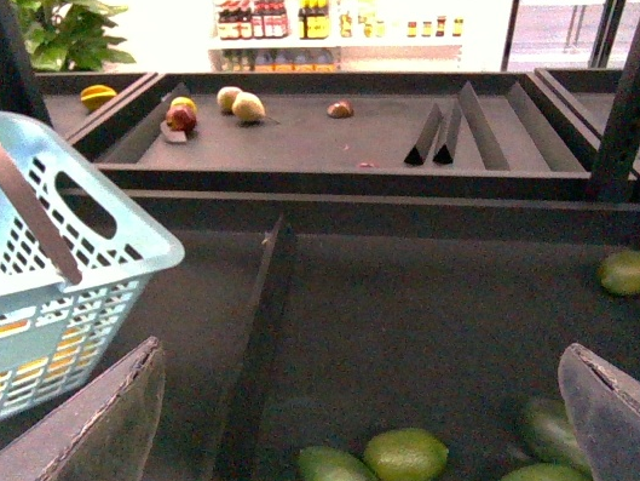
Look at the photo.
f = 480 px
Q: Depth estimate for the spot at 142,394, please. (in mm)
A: 87mm.
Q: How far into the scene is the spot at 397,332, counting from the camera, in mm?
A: 677mm.
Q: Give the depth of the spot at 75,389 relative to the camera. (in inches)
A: 18.1in.
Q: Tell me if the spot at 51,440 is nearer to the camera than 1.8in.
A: Nope.
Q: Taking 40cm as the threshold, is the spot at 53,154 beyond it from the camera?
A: Yep.
